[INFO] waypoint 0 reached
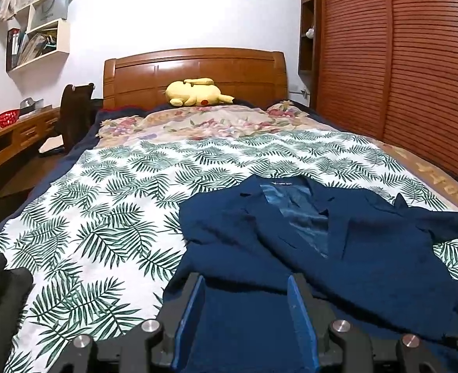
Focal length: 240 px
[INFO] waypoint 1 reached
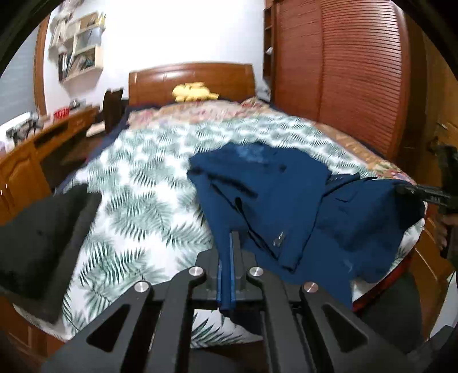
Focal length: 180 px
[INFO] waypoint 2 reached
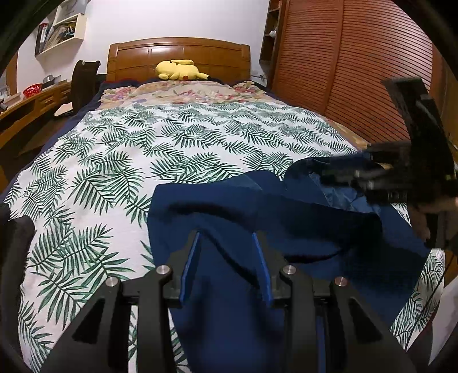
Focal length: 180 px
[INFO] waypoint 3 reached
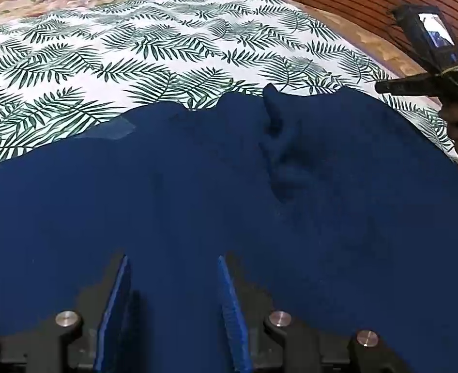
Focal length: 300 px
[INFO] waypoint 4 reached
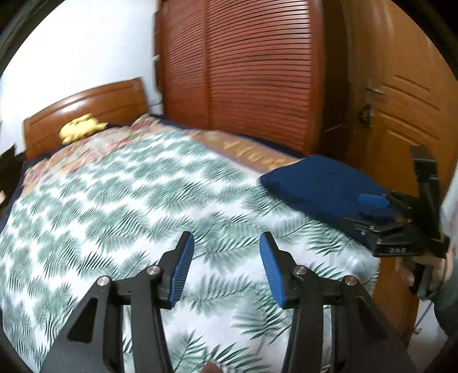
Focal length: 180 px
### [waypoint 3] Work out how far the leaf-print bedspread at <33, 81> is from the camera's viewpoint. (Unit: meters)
That's 0.3 meters.

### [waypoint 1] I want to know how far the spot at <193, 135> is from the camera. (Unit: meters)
The camera is 0.8 meters from the spot at <193, 135>.

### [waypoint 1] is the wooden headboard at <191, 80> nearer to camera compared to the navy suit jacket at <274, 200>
No.

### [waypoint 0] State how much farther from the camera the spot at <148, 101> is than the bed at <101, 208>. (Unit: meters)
About 1.2 meters further away.

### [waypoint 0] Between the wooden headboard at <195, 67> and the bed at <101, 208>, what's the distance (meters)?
Looks like 1.5 meters.

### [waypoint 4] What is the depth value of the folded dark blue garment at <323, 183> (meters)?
The depth is 0.4 meters.

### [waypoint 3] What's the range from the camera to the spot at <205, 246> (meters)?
Its depth is about 0.2 meters.

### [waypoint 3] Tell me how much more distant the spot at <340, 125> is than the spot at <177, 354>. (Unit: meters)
The spot at <340, 125> is farther by 0.2 meters.

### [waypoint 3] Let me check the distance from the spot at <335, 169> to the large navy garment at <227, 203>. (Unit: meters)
Around 0.1 meters, point to point.

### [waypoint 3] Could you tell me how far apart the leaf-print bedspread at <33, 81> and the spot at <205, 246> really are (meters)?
Around 0.3 meters, point to point.

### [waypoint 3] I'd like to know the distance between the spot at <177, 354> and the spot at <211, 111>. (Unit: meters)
The distance is about 0.2 meters.

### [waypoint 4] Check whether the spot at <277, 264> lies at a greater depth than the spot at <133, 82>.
No.

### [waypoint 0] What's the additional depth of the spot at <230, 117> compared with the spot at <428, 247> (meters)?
My estimate is 1.1 meters.

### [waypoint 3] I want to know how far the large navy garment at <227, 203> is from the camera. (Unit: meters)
Somewhere near 0.2 meters.

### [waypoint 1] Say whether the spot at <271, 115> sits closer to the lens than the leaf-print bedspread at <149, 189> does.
No.

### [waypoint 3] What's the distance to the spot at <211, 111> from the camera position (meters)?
Roughly 0.3 meters from the viewpoint.

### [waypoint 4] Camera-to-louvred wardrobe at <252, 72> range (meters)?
The camera is 0.7 meters from the louvred wardrobe at <252, 72>.

